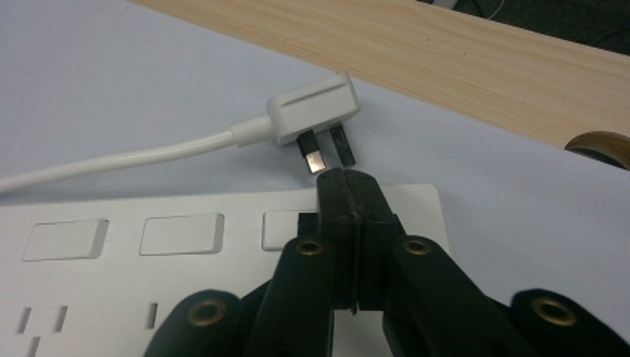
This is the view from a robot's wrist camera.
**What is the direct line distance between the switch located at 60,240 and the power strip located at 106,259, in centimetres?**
2.1 centimetres

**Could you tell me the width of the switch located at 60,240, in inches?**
0.5 inches

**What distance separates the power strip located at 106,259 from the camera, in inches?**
4.5 inches

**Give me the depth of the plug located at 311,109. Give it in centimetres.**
12.4 centimetres

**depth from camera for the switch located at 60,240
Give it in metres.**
0.117 metres

